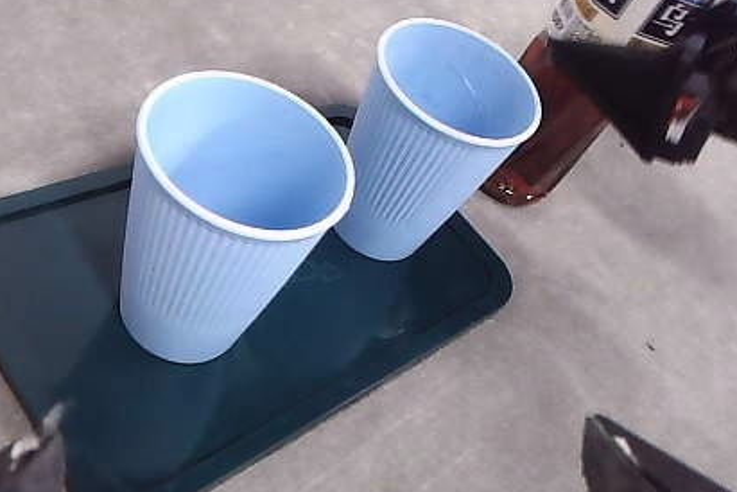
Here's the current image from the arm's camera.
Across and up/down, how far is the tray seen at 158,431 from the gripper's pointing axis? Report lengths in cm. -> 7.1 centimetres left, 12.0 centimetres down.
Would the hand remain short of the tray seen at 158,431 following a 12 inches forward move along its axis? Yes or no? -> no
